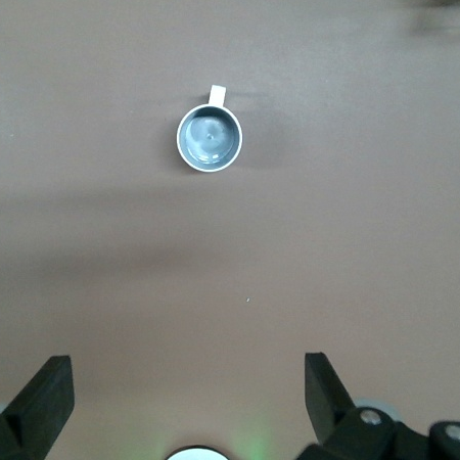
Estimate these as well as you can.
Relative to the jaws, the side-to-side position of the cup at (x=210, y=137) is 6mm to the right.
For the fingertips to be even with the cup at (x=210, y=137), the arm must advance 430mm.
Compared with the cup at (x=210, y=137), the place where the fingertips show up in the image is lower.
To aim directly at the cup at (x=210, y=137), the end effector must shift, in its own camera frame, up.
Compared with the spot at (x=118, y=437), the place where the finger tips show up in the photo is higher.
